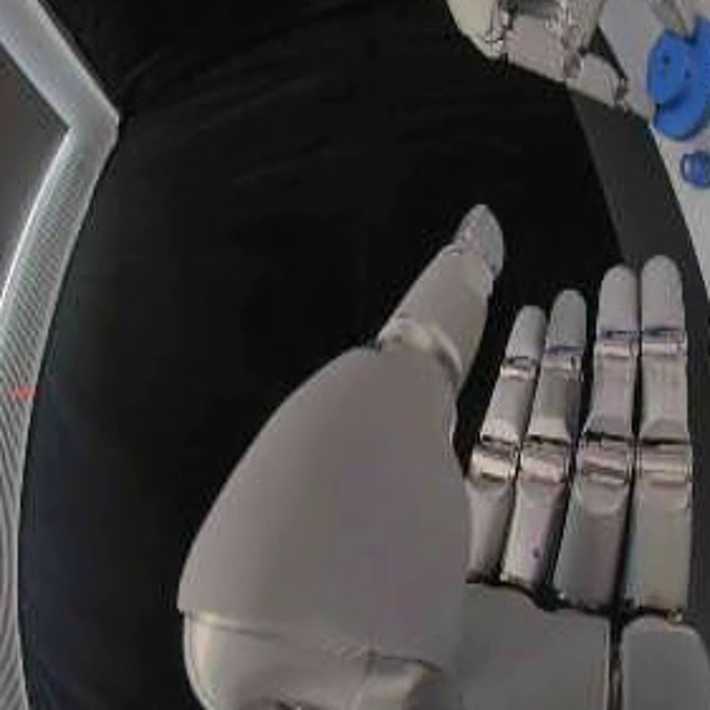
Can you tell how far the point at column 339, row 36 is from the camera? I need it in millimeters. 1051
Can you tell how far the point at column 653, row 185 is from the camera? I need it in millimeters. 213
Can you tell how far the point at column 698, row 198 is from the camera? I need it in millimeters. 150
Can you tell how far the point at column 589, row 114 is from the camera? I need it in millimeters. 323
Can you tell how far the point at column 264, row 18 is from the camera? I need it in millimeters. 1152
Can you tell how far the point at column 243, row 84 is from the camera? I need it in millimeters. 1145
